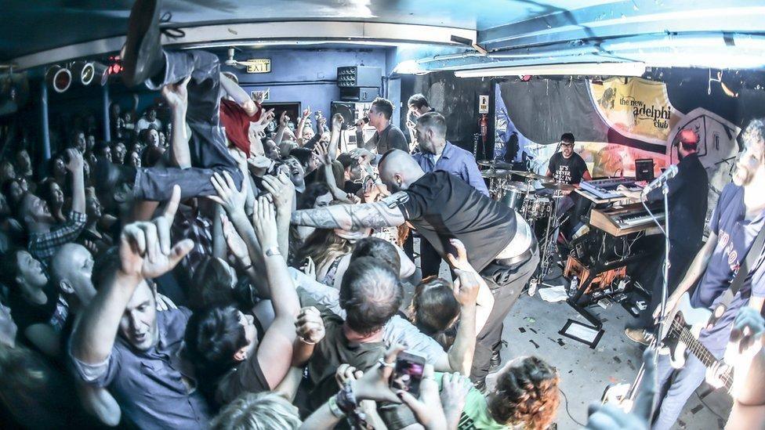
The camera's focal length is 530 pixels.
<question>Can the hand, opened 0.8 m, get around the electric guitar near (688, 337)? (yes/no)</question>
<answer>yes</answer>
<question>I'd like to know which is nearer the camera: the drum hardware stand near (549, 242) or the electric guitar near (688, 337).</question>
<answer>the electric guitar</answer>
<question>What's the range from the camera to the microphone stand near (665, 293), in metres?</question>
<answer>2.95 m</answer>
